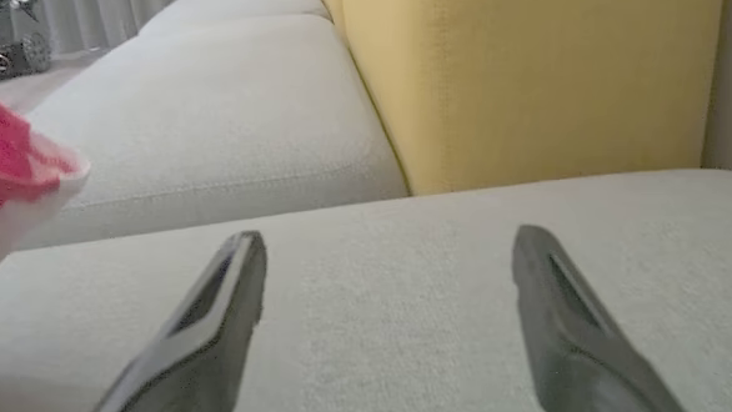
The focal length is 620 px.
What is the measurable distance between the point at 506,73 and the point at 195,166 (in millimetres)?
345

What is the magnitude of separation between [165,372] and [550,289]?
55 mm

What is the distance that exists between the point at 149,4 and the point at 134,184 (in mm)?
3338

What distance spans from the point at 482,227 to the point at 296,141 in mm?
343

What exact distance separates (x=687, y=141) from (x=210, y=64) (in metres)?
0.74

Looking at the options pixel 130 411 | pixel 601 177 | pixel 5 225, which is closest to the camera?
pixel 130 411

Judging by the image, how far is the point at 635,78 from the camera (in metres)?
0.59

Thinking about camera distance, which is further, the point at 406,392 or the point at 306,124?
the point at 306,124

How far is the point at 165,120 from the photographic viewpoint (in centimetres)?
76.9

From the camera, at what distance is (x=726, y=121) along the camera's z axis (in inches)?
24.46

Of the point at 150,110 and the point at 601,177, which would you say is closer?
the point at 601,177

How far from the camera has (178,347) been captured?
83 millimetres

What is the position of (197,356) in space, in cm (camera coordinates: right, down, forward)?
(-2.2, 2.0, 8.2)

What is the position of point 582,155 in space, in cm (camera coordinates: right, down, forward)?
(22.0, -5.1, 62.0)

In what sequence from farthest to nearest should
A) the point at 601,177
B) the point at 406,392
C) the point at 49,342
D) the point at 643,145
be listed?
the point at 643,145
the point at 601,177
the point at 49,342
the point at 406,392

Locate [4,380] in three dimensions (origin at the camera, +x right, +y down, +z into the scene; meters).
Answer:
(-0.183, 0.088, 0.313)

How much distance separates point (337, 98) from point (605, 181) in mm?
446

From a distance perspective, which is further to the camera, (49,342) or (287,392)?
(49,342)

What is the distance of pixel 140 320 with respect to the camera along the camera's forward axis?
1.149 feet

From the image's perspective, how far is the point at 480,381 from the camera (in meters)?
0.28

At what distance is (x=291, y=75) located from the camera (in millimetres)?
935

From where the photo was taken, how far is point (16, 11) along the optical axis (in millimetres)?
3161

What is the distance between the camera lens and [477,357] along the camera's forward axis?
29.4cm
